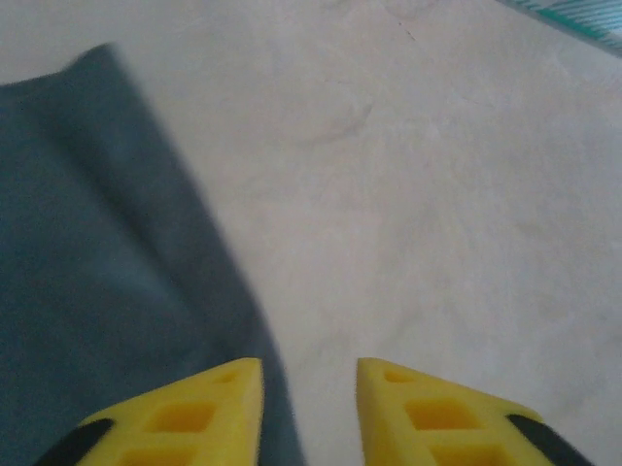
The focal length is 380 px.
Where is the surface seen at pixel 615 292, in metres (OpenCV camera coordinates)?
(0.286, 0.054, 0.348)

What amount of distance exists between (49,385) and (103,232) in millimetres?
72

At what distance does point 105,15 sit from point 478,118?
255 mm

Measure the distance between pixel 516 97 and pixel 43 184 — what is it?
0.335 metres

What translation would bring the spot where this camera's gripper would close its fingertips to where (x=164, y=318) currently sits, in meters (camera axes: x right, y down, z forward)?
(-0.070, 0.007, 0.095)

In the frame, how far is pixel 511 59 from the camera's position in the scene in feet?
1.017

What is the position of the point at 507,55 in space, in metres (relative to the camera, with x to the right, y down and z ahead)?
(0.165, -0.146, 0.309)

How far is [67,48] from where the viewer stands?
18.3 cm

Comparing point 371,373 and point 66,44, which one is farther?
point 66,44

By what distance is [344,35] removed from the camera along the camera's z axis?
246 millimetres

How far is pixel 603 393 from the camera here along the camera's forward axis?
1.090 feet

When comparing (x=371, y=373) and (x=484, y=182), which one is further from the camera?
(x=484, y=182)

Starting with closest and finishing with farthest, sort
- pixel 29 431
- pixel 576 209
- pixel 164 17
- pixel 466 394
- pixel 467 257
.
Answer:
pixel 466 394
pixel 29 431
pixel 164 17
pixel 467 257
pixel 576 209

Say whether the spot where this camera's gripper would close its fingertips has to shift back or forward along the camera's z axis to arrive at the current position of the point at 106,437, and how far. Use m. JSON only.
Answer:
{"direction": "back", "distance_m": 0.034}

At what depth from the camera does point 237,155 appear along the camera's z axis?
0.213 metres

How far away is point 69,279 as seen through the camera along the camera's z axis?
17.4 centimetres

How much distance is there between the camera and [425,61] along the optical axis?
10.72 inches

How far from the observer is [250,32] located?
22.1 cm

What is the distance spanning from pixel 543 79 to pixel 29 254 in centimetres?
39.1

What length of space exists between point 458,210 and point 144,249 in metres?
0.212

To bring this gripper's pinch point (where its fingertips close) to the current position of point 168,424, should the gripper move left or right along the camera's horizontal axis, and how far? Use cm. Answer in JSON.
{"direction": "left", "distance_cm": 2.7}

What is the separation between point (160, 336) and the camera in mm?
187

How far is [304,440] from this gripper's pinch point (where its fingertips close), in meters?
0.153

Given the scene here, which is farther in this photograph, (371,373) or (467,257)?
(467,257)

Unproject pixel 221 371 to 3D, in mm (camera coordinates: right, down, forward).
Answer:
(-18, 30, 82)

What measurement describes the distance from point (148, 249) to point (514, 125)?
0.290 m

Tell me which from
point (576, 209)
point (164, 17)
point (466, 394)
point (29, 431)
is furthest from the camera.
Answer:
point (576, 209)
